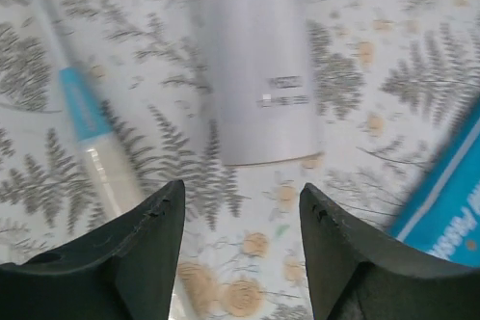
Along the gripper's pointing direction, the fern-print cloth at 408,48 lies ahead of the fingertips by 18.1cm.
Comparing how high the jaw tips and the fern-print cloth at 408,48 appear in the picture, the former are lower.
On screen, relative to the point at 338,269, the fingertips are higher.
